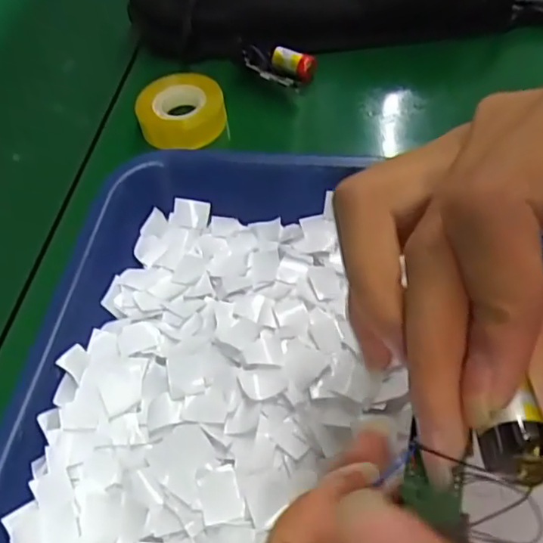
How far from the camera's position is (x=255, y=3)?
0.41 meters

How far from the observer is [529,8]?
1.384 feet

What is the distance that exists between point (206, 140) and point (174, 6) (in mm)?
111

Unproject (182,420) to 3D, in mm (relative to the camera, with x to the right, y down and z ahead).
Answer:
(-37, 61, 232)

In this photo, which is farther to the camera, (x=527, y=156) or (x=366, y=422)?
(x=366, y=422)

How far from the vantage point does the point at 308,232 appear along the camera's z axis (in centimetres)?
30.6

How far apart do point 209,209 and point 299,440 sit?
14.7cm

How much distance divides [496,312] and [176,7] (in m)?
0.36

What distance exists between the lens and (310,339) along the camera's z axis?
0.25 metres

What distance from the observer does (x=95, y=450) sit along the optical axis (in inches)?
9.13

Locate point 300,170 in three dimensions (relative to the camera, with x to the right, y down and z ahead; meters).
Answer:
(0.016, -0.055, 0.310)

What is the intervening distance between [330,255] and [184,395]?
0.11m

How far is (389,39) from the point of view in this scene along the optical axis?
16.56 inches

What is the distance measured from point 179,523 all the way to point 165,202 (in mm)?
173

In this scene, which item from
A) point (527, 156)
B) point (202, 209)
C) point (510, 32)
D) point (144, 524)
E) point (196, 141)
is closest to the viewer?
point (527, 156)

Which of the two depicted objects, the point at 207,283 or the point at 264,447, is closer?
the point at 264,447

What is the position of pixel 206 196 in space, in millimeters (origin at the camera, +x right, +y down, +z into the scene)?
(-37, -43, 320)

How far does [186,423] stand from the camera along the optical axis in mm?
231

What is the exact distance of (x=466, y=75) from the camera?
1.435ft

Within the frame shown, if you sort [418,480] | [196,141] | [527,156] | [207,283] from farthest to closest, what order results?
[196,141] → [207,283] → [418,480] → [527,156]

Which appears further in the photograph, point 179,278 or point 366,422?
point 179,278

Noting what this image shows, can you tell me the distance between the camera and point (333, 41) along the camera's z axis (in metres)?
0.42

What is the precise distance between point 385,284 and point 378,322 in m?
0.01
